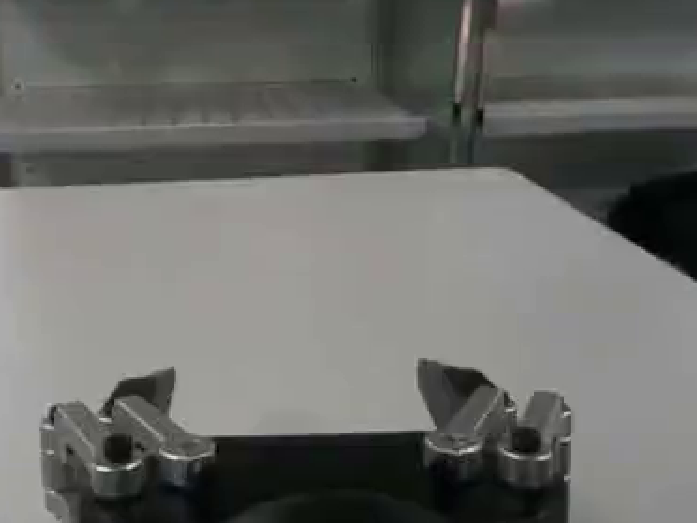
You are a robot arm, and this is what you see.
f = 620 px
Between the point at 40,79 and the point at 626,336, what's closest to the camera?
The point at 626,336
Depth check: which is nearer the camera, the point at 130,347 or the point at 647,267?
The point at 130,347
Could you estimate how far the point at 392,347 is from the camera? Give it in inches.
14 inches
What is the direct line distance between the point at 647,267 and the point at 130,347? Give it in inches.
14 inches
Roughly how far is the point at 293,44 from the point at 315,72 in the actual scene? Give it in inches.
3 inches
Need depth of the point at 293,44 from the camera. Give it in inches.
58 inches
